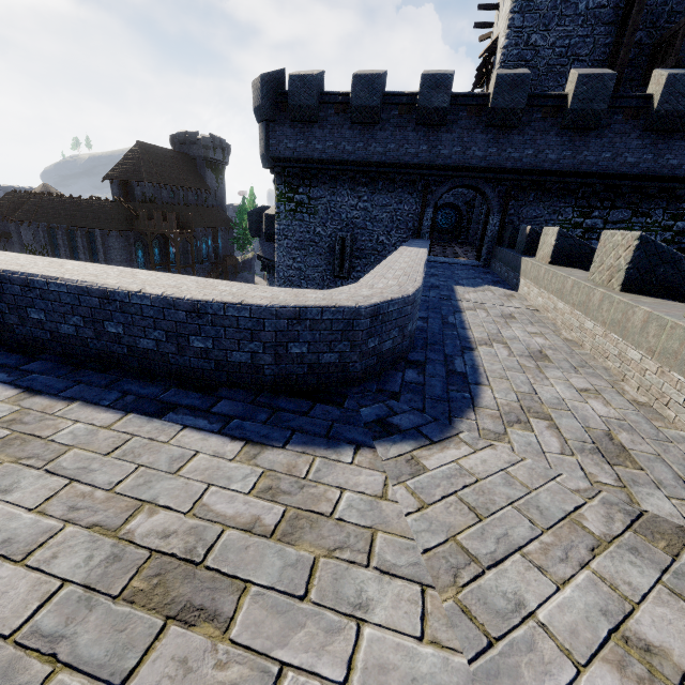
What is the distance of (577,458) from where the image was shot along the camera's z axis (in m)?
3.16

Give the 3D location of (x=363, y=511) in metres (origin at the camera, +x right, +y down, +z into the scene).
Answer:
(0.15, 1.19, 2.42)

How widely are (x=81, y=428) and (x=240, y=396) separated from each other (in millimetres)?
1400

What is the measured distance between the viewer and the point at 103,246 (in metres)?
42.2

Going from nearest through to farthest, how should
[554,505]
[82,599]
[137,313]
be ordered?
[82,599] < [554,505] < [137,313]

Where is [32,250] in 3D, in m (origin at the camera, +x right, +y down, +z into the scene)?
(-41.08, -12.13, 45.41)

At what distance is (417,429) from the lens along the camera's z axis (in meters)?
3.46

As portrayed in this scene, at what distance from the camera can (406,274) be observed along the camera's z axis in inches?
240

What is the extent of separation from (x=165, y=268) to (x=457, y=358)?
53877 millimetres

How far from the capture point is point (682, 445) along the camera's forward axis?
11.5 feet

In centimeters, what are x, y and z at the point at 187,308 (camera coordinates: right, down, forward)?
(-163, -36, 362)

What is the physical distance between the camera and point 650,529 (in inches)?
98.1

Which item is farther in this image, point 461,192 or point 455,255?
point 461,192

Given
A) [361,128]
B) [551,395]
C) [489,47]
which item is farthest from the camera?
[489,47]

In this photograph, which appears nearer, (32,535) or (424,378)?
(32,535)

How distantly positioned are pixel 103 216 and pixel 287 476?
50851 mm

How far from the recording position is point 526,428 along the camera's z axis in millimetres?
3619

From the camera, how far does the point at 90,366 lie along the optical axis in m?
4.13

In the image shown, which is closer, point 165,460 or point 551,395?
point 165,460

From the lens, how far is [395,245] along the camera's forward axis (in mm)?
17953

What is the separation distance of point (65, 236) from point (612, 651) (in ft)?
186

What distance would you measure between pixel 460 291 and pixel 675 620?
919 cm

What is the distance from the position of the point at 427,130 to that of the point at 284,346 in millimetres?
15885
